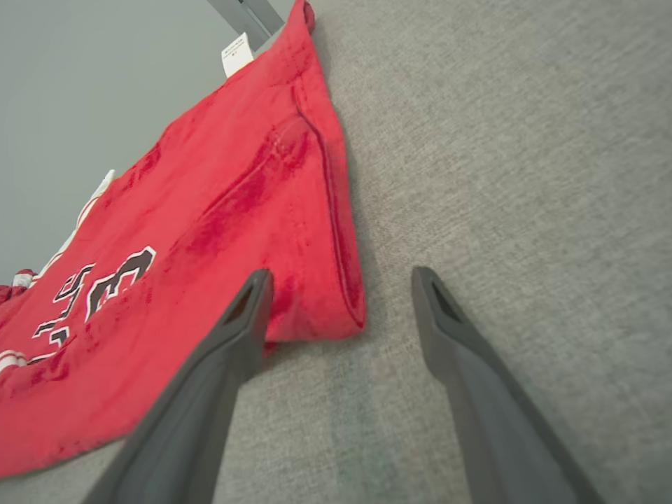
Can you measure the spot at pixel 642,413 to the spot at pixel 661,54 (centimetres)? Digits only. 9
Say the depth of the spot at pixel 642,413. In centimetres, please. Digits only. 7
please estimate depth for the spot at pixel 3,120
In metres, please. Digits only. 0.56
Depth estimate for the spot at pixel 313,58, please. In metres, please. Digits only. 0.18
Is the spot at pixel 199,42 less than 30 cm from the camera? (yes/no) no
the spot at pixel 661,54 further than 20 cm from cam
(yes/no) no
